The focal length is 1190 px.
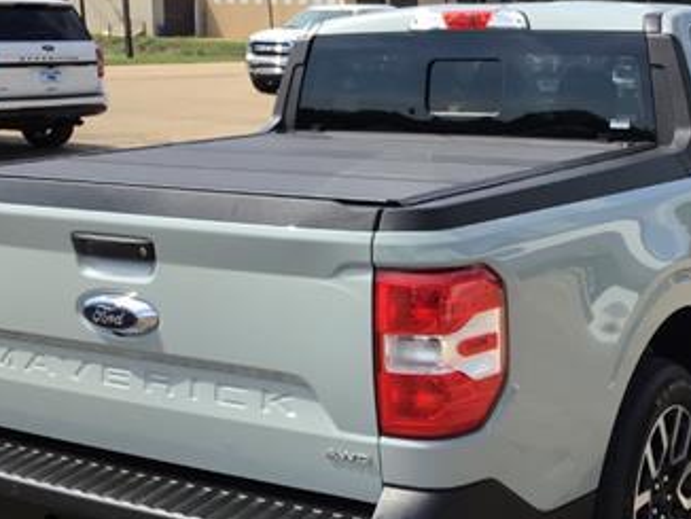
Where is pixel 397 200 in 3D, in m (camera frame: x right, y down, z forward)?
(0.11, -0.13, 2.56)

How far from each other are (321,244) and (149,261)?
0.49 m

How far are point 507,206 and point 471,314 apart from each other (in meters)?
0.31

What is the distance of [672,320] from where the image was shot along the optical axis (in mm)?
3270

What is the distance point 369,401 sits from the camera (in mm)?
2490

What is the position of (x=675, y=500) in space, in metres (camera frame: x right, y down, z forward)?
(0.93, 0.68, 3.29)

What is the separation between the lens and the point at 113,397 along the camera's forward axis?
290 cm

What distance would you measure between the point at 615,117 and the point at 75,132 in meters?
14.3

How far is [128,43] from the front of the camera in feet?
177

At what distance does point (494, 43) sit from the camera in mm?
4070

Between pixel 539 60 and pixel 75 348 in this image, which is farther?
pixel 539 60

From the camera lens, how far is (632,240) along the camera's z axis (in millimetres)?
3000

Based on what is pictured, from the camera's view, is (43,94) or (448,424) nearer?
(448,424)

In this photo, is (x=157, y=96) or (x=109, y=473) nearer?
(x=109, y=473)

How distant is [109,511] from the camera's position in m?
2.80

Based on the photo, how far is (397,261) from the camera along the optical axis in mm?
2408

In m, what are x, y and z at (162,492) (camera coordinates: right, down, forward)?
(-0.42, 0.54, 2.80)

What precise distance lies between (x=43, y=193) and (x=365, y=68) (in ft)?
5.98

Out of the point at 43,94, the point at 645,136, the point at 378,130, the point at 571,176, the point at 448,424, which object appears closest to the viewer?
the point at 448,424

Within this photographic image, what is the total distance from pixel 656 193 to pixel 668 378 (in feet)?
1.66

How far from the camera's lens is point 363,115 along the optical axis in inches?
176

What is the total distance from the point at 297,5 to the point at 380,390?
7747 cm

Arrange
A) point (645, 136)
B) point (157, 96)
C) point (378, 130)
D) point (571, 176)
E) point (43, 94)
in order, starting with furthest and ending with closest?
point (157, 96) > point (43, 94) > point (378, 130) > point (645, 136) > point (571, 176)
